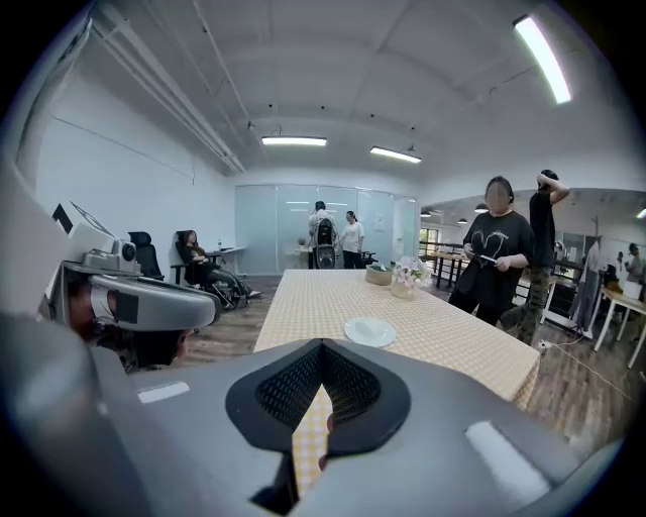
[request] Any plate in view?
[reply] Yes
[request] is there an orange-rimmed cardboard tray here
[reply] No
